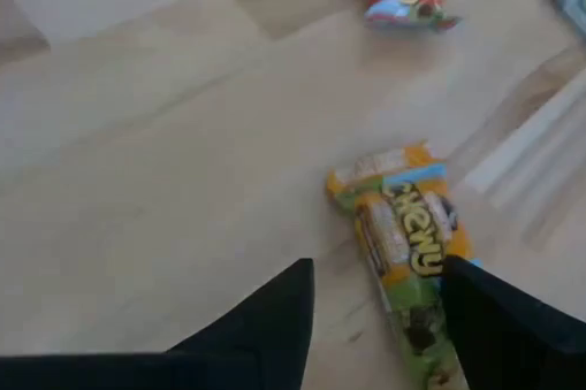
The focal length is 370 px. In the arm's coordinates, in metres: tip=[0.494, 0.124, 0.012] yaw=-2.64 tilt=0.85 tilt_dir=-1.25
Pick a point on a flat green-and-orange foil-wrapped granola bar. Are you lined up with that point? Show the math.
Flat green-and-orange foil-wrapped granola bar: at (405, 259)
Going straight down, the gripper lands at: (375, 275)
Gap right in the image ~ 0.008 m
Gap up in the image ~ 0.005 m
Image right, in the arm's axes = (cos(yaw), sin(yaw)) = (cos(-2.64), sin(-2.64)) = (-0.877, -0.481)
Image up, in the arm's axes = (-sin(yaw), cos(yaw)) = (0.481, -0.877)
Move = gap right * image right + gap up * image up = 0.008 * (-0.877, -0.481) + 0.005 * (0.481, -0.877) = (-0.005, -0.008) m
New position = tip + move = (0.494, 0.124) + (-0.005, -0.008) = (0.489, 0.116) m
Length of the move = sqrt((-0.005)**2 + (-0.008)**2) = 0.009 m
Lined up (within 0.02 m)? 0.009 < 0.02, so yes
